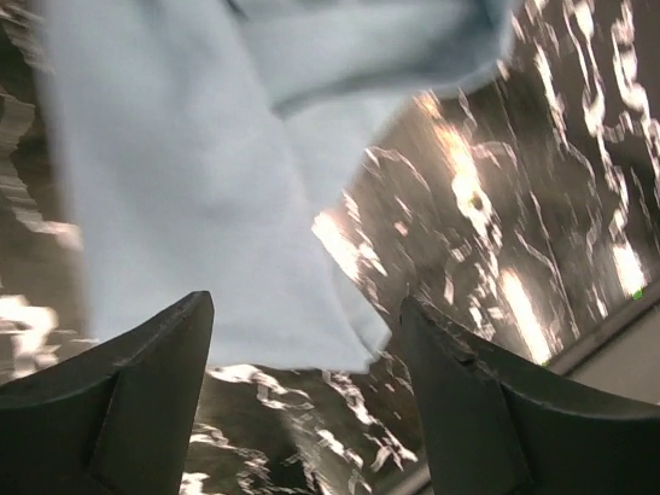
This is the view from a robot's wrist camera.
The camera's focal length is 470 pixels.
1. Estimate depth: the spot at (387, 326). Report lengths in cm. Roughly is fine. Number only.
37
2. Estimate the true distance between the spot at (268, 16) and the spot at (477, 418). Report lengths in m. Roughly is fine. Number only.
0.26
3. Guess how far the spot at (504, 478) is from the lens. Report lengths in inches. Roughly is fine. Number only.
3
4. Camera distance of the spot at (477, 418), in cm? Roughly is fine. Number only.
9
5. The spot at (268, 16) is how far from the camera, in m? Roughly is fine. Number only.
0.27
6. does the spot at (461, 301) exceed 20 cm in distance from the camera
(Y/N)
Y
